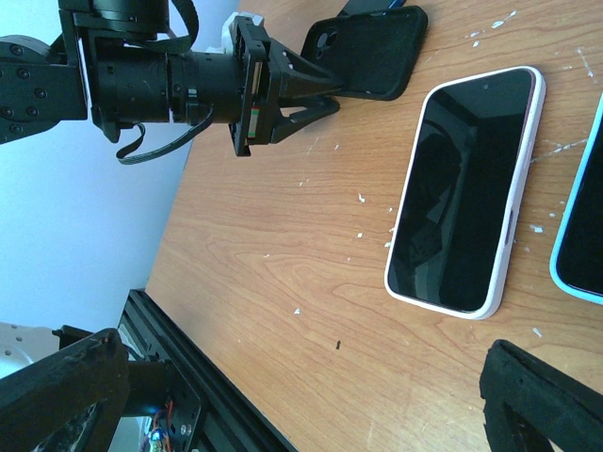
Along the camera's axes (x right, y down, z forward), how many metres is the white-rimmed phone from the gripper's fingertips in x, in y, and in z? Make each value positive if it lies on that axis's positive side of the fingertips.
Answer: (0.107, -0.094, 0.129)
